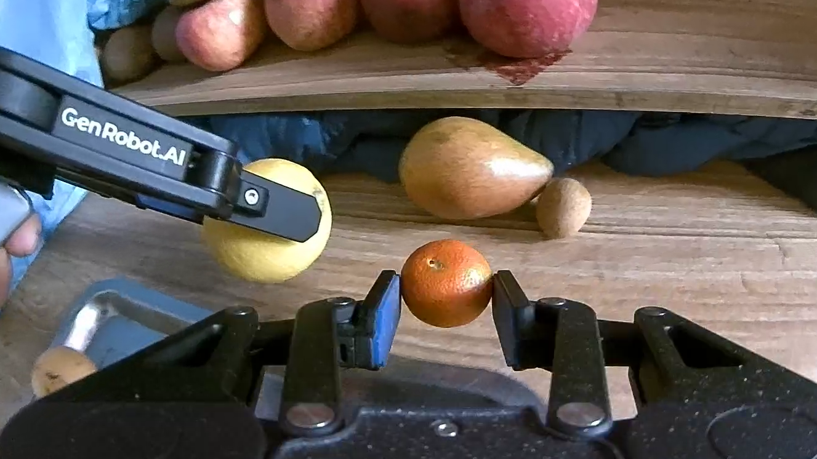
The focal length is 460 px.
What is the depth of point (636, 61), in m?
0.206
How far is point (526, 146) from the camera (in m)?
0.234
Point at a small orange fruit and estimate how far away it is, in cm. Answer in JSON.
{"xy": [446, 279], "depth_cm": 13.2}
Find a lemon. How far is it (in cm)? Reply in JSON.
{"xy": [250, 254], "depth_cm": 16.7}
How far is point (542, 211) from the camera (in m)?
0.216
